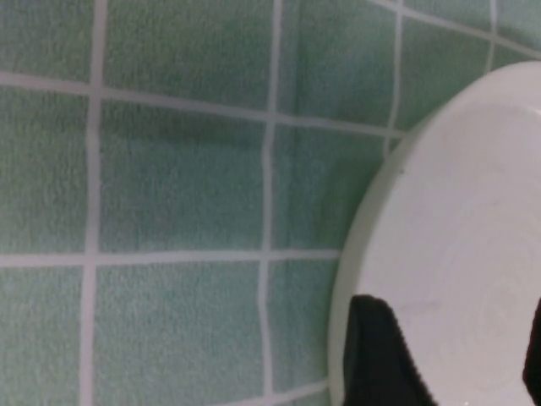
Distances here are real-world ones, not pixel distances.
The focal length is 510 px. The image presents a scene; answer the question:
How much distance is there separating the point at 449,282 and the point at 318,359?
0.06 meters

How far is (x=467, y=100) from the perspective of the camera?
0.568ft

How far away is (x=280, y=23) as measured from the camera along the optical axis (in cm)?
13.7

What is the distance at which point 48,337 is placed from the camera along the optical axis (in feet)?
0.37

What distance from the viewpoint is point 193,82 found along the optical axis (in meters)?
0.13

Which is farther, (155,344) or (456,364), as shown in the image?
(456,364)

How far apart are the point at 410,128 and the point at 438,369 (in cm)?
8.4

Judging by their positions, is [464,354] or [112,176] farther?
[464,354]

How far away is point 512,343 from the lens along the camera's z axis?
0.20m

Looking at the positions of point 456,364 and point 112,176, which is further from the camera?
point 456,364

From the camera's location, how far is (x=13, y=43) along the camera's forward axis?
4.16 inches

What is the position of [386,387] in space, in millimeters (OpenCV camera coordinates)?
(18, 26, 75)

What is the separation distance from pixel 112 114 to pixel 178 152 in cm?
1.8

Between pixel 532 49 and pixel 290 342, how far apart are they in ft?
0.46

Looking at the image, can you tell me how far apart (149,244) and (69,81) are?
40 millimetres

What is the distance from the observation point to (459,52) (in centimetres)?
17.2

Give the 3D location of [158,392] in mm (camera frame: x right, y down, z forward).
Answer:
(-26, 45, 127)

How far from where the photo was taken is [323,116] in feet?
0.48

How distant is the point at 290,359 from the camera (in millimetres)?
146

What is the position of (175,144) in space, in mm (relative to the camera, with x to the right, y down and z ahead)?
(-22, -16, 125)

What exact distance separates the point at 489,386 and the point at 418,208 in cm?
8.0
